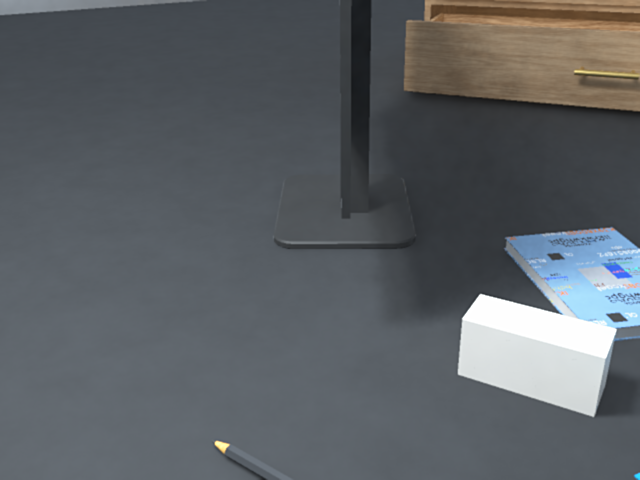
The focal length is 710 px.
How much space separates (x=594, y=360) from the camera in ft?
1.785

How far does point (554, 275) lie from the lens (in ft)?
2.420

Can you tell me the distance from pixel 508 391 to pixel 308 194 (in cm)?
44.3

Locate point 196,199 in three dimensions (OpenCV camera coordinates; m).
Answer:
(-0.169, -0.055, 0.972)

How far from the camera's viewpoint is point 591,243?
0.802 metres

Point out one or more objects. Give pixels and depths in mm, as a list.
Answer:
- block [536, 353]: 567 mm

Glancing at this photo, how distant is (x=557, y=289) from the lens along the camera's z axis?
2.337ft

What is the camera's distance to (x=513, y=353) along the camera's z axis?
1.898 ft

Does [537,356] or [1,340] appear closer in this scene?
[537,356]

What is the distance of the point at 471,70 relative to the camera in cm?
134.6

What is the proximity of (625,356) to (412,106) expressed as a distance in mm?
819

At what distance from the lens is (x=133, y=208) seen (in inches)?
37.34

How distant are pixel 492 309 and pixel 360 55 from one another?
1.166ft

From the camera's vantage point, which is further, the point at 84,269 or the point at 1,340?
the point at 84,269

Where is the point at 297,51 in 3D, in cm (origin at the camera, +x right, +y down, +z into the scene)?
(-5.8, -48.8, 183.9)

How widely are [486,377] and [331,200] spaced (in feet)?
1.297

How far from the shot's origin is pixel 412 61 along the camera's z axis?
1.383 meters

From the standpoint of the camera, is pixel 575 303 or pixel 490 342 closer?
pixel 490 342
